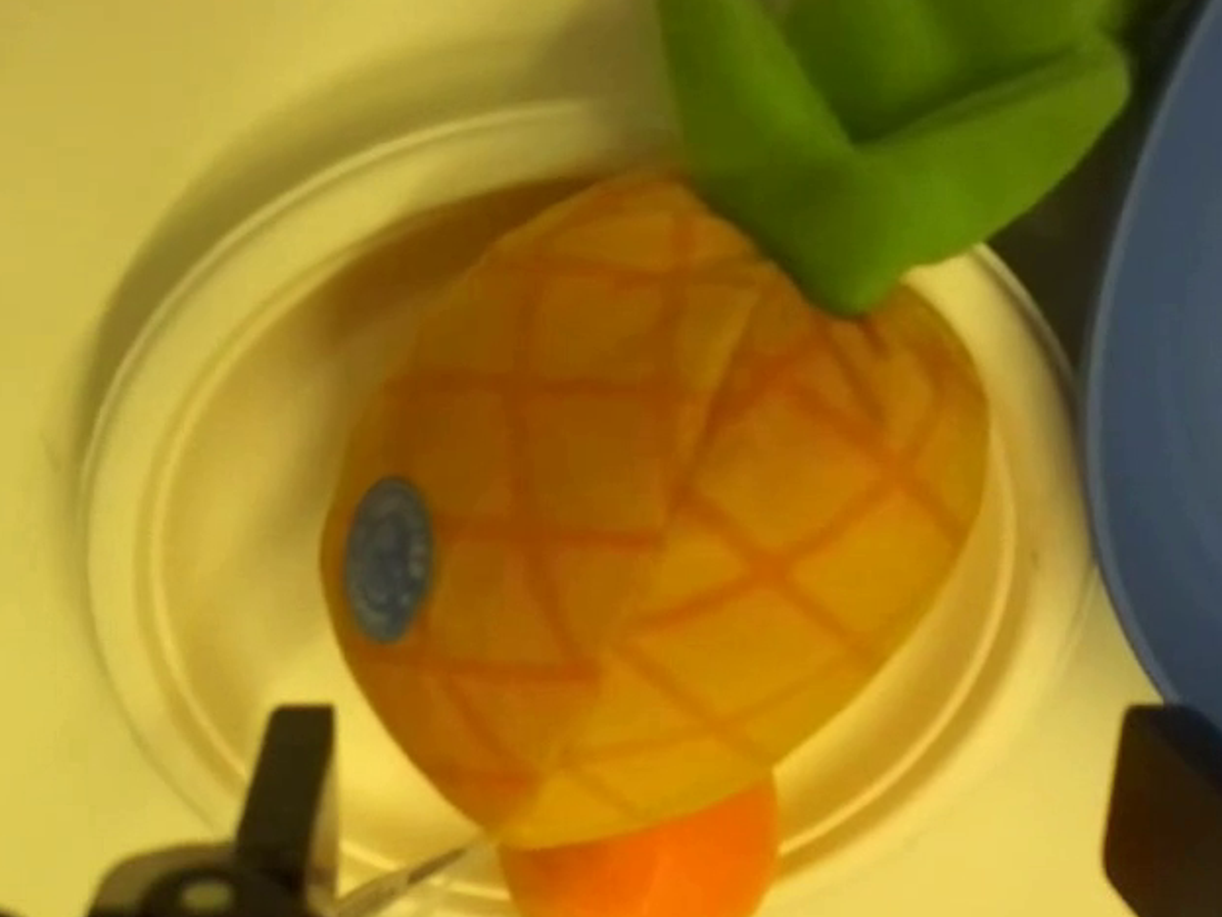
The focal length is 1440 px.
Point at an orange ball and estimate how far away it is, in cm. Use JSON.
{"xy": [629, 900], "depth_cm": 25.5}
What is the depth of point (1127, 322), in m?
0.227
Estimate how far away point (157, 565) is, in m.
0.261
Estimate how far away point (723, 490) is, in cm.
17.0
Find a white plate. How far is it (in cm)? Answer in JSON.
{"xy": [271, 341], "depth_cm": 23.9}
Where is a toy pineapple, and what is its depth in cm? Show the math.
Position in the image: (655, 514)
Opposite edges: (525, 225), (982, 492)
Size in pixels = sqrt((982 - 525)**2 + (492 - 225)**2) = 529 px
Actual size ~ 6.8 cm
Depth = focal length * actual size / size in pixels = 1440 * 6.8 / 529 = 18.5 cm
